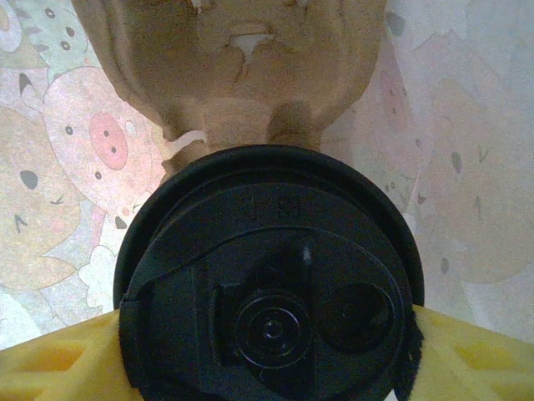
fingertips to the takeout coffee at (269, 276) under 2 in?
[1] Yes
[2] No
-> 1
